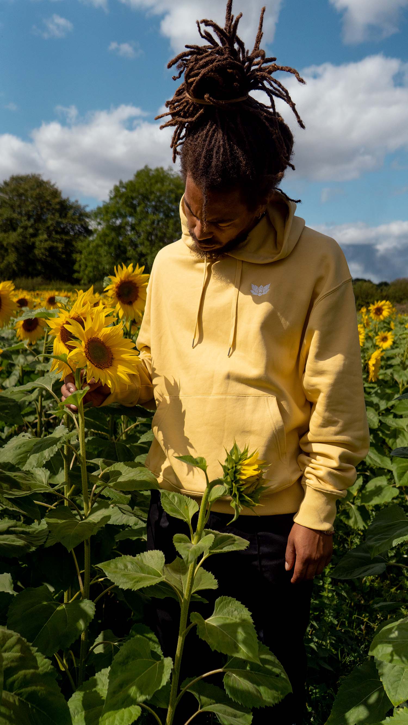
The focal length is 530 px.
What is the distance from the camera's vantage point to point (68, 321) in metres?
1.69

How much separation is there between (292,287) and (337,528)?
2.59 meters

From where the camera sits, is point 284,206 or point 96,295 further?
point 96,295

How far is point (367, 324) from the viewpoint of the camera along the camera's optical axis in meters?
7.20

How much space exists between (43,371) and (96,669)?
1.75 m

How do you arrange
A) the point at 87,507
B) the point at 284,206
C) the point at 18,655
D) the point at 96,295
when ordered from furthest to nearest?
the point at 96,295 → the point at 284,206 → the point at 87,507 → the point at 18,655

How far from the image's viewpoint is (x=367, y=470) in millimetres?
4348

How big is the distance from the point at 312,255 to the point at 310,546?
0.93m

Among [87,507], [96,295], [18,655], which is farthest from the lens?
[96,295]

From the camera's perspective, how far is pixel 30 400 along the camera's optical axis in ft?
9.16

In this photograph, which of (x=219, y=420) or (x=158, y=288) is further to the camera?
(x=158, y=288)

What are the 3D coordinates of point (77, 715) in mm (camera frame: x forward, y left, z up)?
(1146, 272, -759)

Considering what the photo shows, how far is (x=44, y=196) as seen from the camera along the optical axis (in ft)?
163

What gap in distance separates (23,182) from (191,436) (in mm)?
54890

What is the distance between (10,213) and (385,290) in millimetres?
37392

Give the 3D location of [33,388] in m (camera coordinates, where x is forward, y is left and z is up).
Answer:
(2.65, 0.85, -0.13)

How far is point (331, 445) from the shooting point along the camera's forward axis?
5.57 ft

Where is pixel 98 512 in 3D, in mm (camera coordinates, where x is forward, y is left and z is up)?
(1532, 304, -431)

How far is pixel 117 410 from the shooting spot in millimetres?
2168

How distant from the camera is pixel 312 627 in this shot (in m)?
2.68

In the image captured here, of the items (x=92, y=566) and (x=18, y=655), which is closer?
(x=18, y=655)

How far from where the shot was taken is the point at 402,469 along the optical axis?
3.38 meters

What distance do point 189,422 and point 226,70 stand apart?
1116mm
